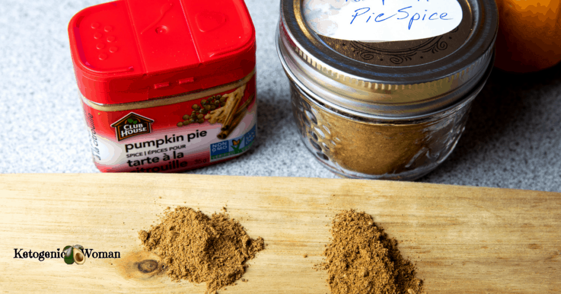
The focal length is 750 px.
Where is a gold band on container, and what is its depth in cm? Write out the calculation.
Pixel: (167, 99)
Edges: (88, 106), (255, 73)
Span in pixels = sqrt((255 - 88)**2 + (106 - 73)**2) = 170 px
Real span ~ 5.7 cm
Distance = focal length * real span / span in pixels = 750 * 5.7 / 170 = 25.1 cm
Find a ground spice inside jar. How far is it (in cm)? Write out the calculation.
Pixel: (379, 141)
Edges: (302, 133), (453, 146)
Span in pixels = sqrt((453 - 302)**2 + (146 - 133)**2) = 152 px
Real span ~ 5.4 cm
Distance = focal length * real span / span in pixels = 750 * 5.4 / 152 = 26.6 cm
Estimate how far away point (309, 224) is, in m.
0.256
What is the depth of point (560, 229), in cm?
25.9
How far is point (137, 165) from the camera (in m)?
0.272
